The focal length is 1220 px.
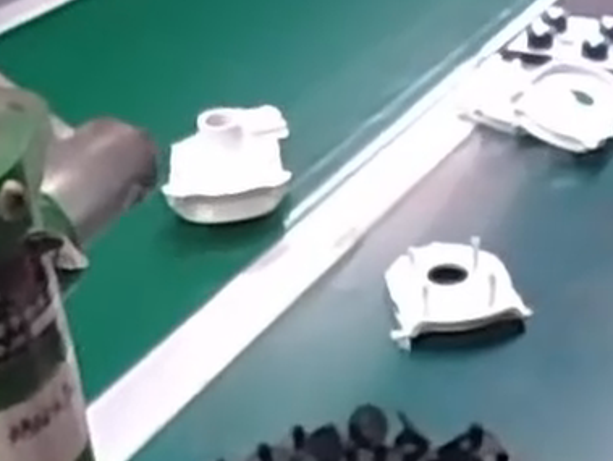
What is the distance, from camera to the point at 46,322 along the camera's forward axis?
280 mm

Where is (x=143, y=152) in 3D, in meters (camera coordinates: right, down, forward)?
(-0.046, -0.022, 0.354)

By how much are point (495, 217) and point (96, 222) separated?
0.428 metres

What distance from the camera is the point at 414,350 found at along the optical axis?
617 mm

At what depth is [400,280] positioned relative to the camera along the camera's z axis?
648 millimetres

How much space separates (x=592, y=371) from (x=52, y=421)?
0.372 m

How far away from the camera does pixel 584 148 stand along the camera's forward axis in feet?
2.499

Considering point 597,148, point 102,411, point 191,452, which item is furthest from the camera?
point 597,148

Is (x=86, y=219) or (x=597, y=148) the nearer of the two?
(x=86, y=219)

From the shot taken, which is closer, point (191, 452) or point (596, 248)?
point (191, 452)

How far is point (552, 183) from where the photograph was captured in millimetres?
768

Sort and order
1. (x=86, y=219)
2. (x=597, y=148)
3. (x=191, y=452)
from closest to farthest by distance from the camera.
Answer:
(x=86, y=219) < (x=191, y=452) < (x=597, y=148)

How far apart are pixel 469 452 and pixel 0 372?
0.311m

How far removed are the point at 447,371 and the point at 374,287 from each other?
0.081 metres

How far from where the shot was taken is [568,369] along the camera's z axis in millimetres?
604

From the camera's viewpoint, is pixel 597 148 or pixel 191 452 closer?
pixel 191 452

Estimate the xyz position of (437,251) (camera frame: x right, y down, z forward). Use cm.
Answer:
(7.2, 1.2, 67.2)

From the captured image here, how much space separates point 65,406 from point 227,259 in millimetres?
445

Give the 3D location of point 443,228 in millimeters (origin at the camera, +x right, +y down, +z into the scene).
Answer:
(80, -1, 712)

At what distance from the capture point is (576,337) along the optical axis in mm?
620

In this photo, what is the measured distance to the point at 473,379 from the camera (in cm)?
60.2

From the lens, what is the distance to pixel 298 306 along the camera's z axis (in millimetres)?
670

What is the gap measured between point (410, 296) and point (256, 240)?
0.436 feet
